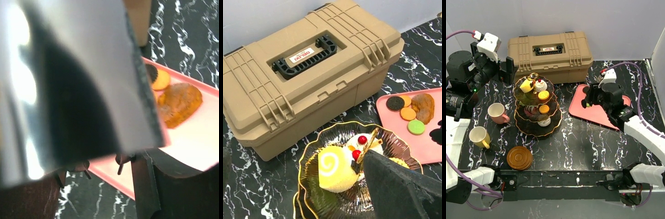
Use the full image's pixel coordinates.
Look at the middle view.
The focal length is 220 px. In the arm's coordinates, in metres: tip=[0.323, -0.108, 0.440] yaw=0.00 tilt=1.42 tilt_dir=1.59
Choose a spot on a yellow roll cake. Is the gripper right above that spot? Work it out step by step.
Yellow roll cake: at (336, 169)
Where the gripper would land: (309, 206)
Gap right in the picture ≈ 0.038 m
Gap up in the picture ≈ 0.039 m
Picture right, in the arm's axes = (cos(yaw), sin(yaw)) = (cos(0.00), sin(0.00)) = (1.000, 0.000)
Picture up, in the arm's axes = (-sin(yaw), cos(yaw)) = (0.000, 1.000)
Move = gap right · picture right + gap up · picture up = 0.038 · (1.000, 0.000) + 0.039 · (0.000, 1.000) = (0.038, 0.039) m
Target = tip + move = (0.323, -0.108) + (0.038, 0.039) = (0.361, -0.069) m
Length of the move = √(0.038² + 0.039²) = 0.054 m
Lined up (within 0.02 m)? 0.054 ≥ 0.02, so no
